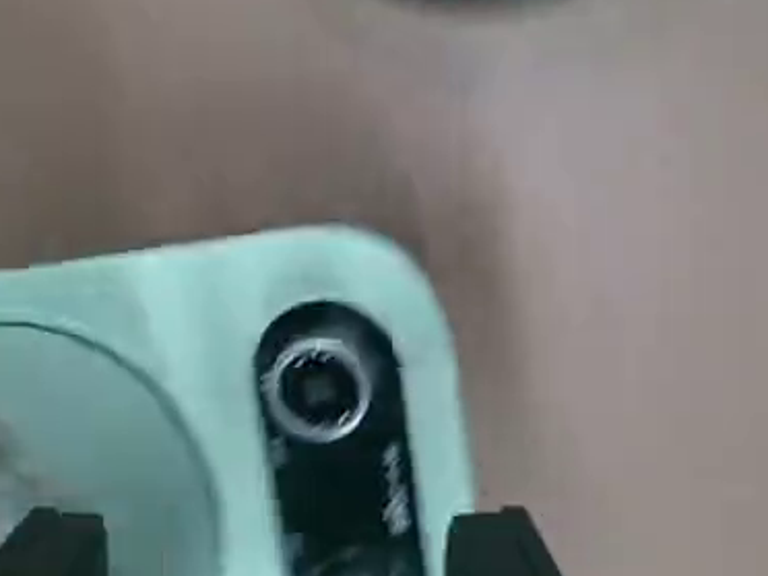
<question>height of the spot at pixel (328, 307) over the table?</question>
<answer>Its height is 0.056 m.</answer>
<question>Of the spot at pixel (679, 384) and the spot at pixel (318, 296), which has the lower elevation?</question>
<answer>It's the spot at pixel (679, 384).</answer>
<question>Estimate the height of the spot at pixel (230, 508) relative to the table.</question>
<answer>It's 0.056 m up.</answer>
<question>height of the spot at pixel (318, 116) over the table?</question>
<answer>Its height is 0.000 m.</answer>
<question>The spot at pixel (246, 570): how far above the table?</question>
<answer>Its height is 0.056 m.</answer>
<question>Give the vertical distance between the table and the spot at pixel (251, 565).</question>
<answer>It's 0.056 m up.</answer>
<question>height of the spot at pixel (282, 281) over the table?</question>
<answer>It's 0.053 m up.</answer>
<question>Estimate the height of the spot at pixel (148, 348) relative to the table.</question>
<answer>Its height is 0.054 m.</answer>
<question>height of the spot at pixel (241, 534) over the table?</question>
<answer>It's 0.056 m up.</answer>
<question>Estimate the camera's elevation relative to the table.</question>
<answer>The camera is at 0.317 m.</answer>
